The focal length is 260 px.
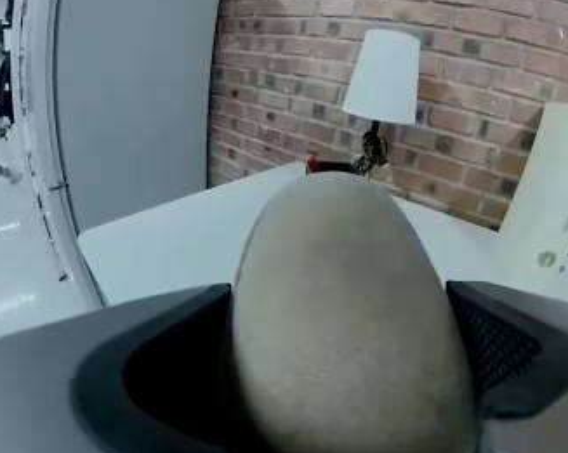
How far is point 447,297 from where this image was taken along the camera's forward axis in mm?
85

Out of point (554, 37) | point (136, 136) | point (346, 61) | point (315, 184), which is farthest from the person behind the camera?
point (136, 136)

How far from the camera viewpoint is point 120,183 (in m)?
0.787

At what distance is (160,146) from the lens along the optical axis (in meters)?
0.837

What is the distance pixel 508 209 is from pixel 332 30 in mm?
659

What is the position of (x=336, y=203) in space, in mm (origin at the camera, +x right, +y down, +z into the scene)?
(20, -8, 100)

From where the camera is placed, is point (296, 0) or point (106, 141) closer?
point (296, 0)

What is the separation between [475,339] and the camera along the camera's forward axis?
70 millimetres

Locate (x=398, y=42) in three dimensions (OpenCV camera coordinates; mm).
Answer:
(204, -340, 371)

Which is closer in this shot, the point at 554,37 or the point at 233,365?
the point at 233,365

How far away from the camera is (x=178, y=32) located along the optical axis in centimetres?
66.3

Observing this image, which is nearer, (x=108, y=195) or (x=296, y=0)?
(x=296, y=0)

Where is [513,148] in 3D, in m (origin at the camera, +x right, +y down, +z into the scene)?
(0.506, -0.149, 0.420)

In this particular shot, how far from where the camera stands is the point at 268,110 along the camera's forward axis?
2.672 ft

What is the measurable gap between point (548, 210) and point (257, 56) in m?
0.889

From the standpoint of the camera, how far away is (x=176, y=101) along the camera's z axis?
795 millimetres

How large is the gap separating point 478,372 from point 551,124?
52.2cm

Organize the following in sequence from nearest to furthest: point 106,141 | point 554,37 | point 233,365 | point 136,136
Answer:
point 233,365, point 554,37, point 106,141, point 136,136

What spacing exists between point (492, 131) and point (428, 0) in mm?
353

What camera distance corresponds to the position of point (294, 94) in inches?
28.67

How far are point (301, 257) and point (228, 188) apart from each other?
554 millimetres

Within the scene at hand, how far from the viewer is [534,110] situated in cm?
35.5

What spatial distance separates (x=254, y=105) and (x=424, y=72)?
1.890ft
